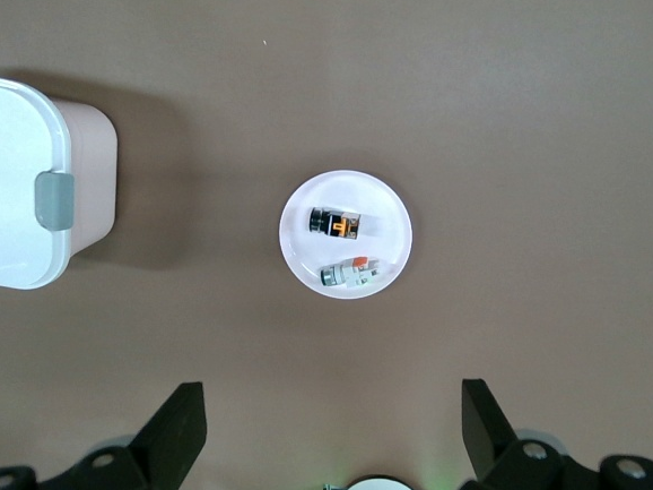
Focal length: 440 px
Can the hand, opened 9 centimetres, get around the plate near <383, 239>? No.
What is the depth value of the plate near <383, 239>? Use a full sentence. The plate near <383, 239> lies at roughly 61.3 centimetres from the camera.
